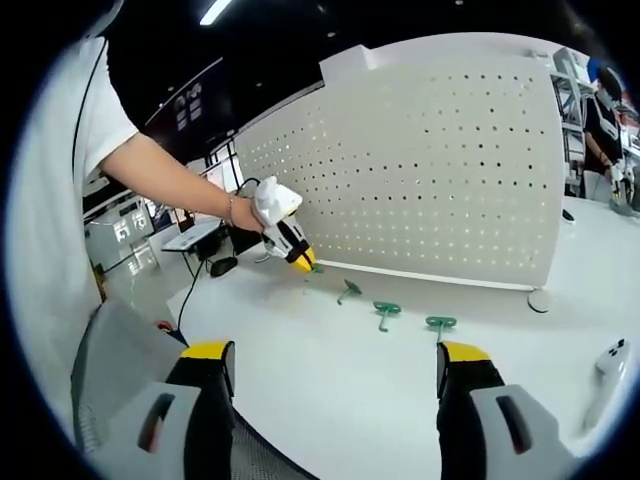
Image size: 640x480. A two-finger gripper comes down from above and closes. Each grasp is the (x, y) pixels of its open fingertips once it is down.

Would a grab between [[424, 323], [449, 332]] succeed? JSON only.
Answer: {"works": false, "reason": "slips"}

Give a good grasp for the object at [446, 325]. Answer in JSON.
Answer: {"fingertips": [[414, 327], [465, 323]]}

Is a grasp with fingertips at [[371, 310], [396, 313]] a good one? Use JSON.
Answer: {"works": false, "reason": "finger_hits_object"}

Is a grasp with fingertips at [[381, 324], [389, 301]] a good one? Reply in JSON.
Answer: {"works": true}

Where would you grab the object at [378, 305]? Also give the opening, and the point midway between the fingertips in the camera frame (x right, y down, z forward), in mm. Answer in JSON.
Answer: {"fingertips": [[382, 325], [389, 301]], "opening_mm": 54, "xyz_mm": [84, 104, 308]}

